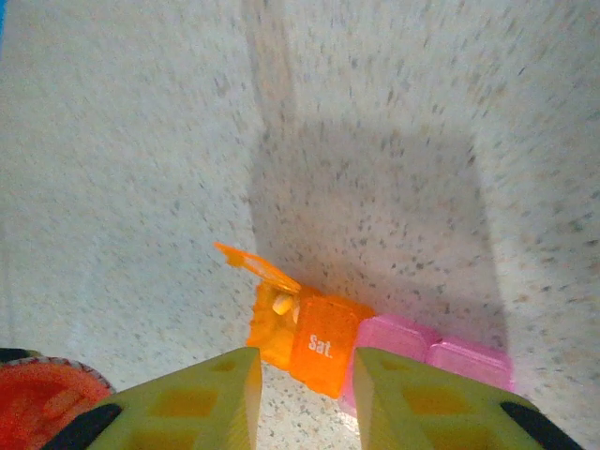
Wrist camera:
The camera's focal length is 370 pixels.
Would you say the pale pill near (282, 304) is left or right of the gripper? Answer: Compared with the jaws, the pale pill near (282, 304) is off to the left.
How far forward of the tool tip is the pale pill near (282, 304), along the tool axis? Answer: In the pointing direction, the distance still to close between the jaws and the pale pill near (282, 304) is 85mm.
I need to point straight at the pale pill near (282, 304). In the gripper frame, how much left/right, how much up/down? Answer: To center the pale pill near (282, 304) on the tool axis, the gripper moves 11mm to the left and 47mm down.
